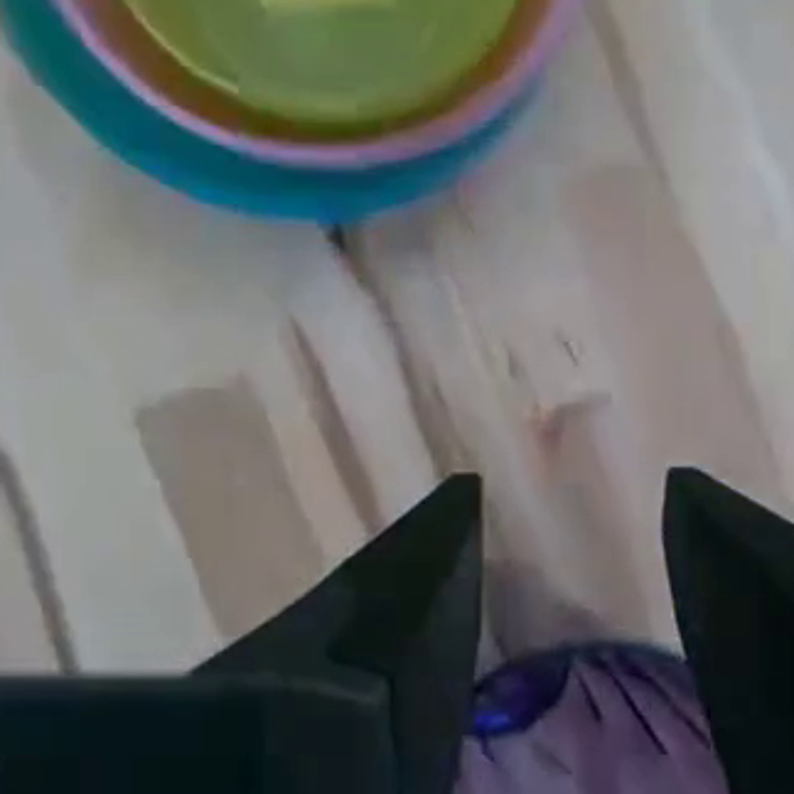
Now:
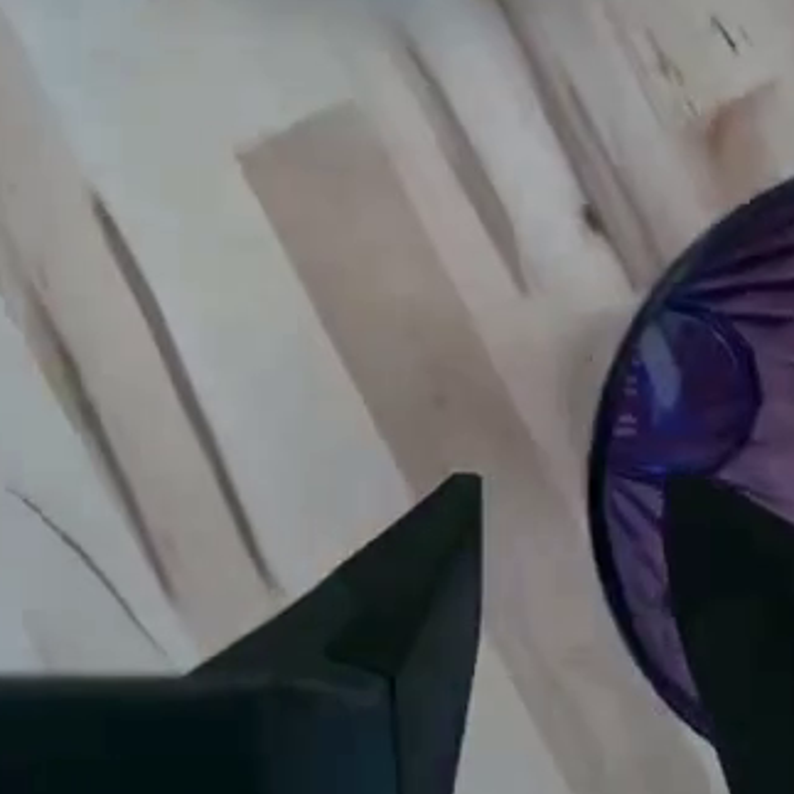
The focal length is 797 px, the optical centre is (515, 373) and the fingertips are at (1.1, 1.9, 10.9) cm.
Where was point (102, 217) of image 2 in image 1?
out of view
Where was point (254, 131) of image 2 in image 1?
[152, 393]
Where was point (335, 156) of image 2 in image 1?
[223, 422]
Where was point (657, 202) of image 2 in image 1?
[498, 486]
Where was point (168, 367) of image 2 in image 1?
[39, 594]
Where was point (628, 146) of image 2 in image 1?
[478, 434]
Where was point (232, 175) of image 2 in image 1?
[128, 433]
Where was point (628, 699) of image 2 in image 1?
out of view
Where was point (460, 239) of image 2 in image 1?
[324, 499]
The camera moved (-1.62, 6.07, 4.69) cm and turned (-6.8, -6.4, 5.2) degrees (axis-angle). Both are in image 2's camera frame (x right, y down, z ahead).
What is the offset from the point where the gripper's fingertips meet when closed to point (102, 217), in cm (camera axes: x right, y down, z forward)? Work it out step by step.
Same point in image 1: out of view, so can't triangulate
Depth by eye ≈ 25.5 cm
Right of the camera = (x - centre x) × depth / focal length = (102 - 515) × 25.5 / 797 = -13.2 cm
Down from the camera = (y - centre y) × depth / focal length = (217 - 373) × 25.5 / 797 = -5.0 cm
From the fingertips = (right, down, depth) - fingertips = (-13.2, -5.0, 25.5) - (1.1, 1.9, 10.9) = (-14.3, -6.9, 14.6) cm
Between the fingers? no
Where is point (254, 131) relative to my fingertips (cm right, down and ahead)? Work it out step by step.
Same point in image 1: (152, 393)
Lens distortion: small
Corrected for the turn = (152, 393) rotated by (6.8, 6.4, -5.2) degrees = (253, 327)
Parallax in y = 327 - 131 = 196 px
Pixels from centre = 327 - 373 = -46 px
Depth = (focal length × move down - pixels from centre × move ahead) / parallax = (797 × 6.07 - (-46) × 4.69) / 196 = (4837.79 - (-215.74)) / 196 = 5053.53 / 196 = 25.8 cm
Right of the camera = (x - centre x) × depth / focal length = (254 - 515) × 25.8 / 797 = -8.4 cm
Down from the camera = (y - centre y) × depth / focal length = (131 - 373) × 25.8 / 797 = -7.8 cm
From the fingertips = (right, down, depth) - fingertips = (-8.4, -7.8, 25.8) - (1.1, 1.9, 10.9) = (-9.5, -9.7, 14.9) cm
Between the fingers? no
